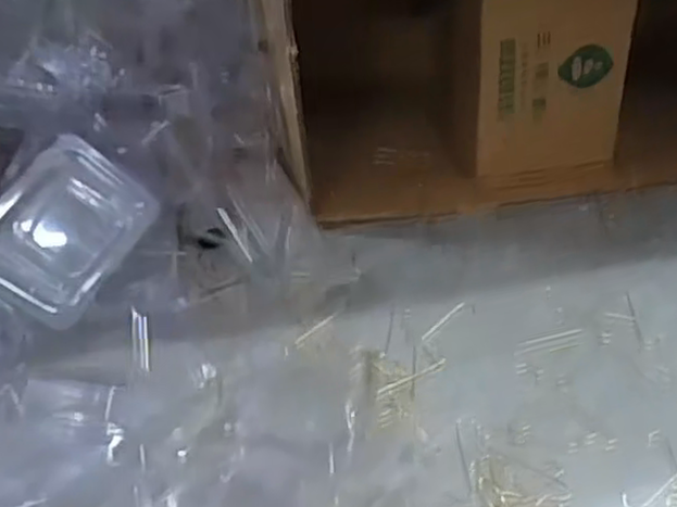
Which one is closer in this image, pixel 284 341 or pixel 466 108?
pixel 284 341

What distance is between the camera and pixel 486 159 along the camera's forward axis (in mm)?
721

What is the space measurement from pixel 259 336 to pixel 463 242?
200 mm

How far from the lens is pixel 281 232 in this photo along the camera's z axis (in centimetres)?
64.6

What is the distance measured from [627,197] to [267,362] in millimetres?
391

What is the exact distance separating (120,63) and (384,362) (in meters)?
0.336

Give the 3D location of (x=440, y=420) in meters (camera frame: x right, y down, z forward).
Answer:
(0.065, 0.107, 0.481)

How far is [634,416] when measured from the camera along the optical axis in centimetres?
47.5

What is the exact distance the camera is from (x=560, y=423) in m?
0.472

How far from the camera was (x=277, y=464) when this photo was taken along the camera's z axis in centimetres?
45.3

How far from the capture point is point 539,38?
66.7 cm

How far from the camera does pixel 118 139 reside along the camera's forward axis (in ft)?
2.008

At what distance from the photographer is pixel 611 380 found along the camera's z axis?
50.3cm

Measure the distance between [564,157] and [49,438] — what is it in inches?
20.34

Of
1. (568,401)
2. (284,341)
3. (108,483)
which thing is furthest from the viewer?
(284,341)

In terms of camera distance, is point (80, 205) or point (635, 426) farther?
point (80, 205)

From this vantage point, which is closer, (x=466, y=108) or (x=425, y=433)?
(x=425, y=433)

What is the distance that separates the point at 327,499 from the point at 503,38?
1.412ft

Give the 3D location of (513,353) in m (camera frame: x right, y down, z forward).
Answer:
(0.123, 0.071, 0.524)

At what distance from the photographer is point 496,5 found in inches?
25.44

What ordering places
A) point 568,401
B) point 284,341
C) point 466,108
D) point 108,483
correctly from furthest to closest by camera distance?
point 466,108 → point 284,341 → point 568,401 → point 108,483

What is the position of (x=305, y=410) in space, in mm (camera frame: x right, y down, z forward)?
(-19, 99, 489)

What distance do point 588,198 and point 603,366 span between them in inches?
9.13
